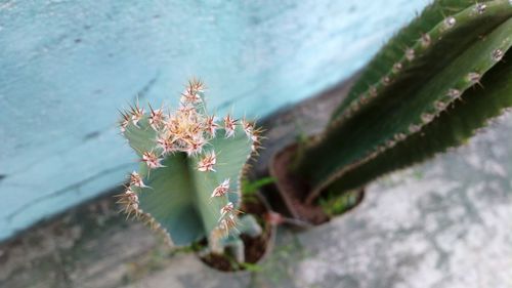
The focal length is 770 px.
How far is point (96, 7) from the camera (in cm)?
80.7
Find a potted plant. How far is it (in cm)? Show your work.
Pixel: (196, 178)
Edge pixels: (151, 107), (241, 266)
Size in pixels = √((241 - 151)² + (266 - 107)²) = 183 px
Physical size ≈ 18.0 cm
Depth = focal length × physical size / size in pixels = 770 × 18.0 / 183 = 75.7 cm
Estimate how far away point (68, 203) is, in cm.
103.9
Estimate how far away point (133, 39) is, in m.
0.861
